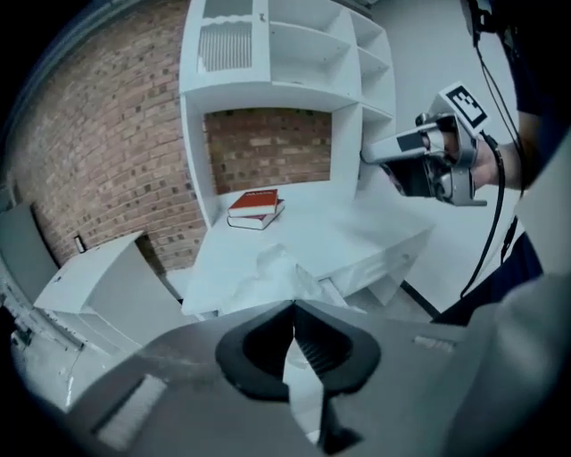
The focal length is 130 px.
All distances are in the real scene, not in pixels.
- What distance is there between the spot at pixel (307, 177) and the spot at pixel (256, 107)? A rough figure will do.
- Roughly 49 cm
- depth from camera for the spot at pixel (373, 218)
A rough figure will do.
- Roughly 49 cm
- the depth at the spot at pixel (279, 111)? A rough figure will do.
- Roughly 58 cm
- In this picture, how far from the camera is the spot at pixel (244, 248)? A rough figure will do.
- Roughly 35 cm
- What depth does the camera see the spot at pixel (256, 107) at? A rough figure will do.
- Roughly 52 cm
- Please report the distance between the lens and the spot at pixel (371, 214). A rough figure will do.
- Roughly 52 cm
